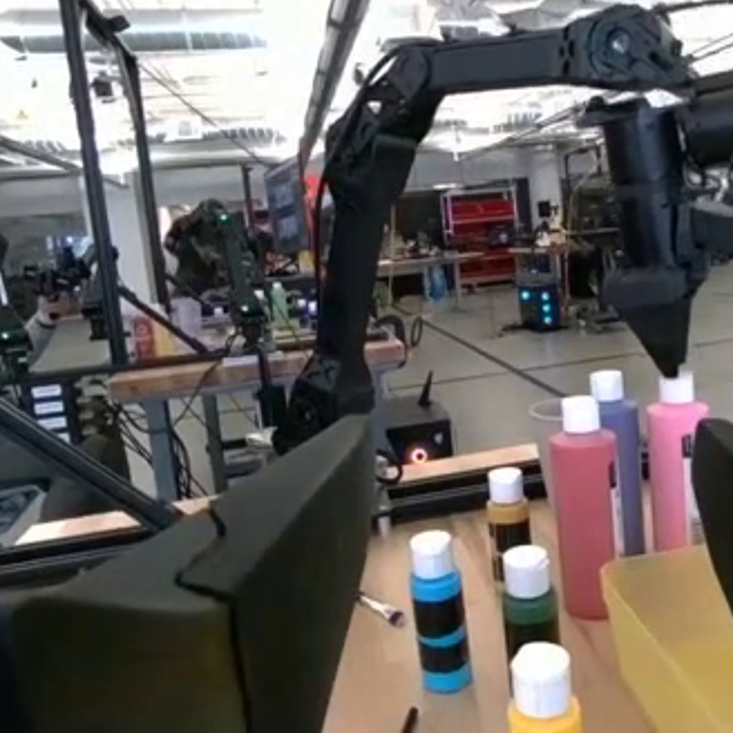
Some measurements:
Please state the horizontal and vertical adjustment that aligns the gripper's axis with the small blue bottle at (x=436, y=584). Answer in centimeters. 4 left / 26 down
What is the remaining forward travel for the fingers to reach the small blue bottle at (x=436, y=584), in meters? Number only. 0.28
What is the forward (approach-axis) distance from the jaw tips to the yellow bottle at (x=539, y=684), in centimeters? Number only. 15
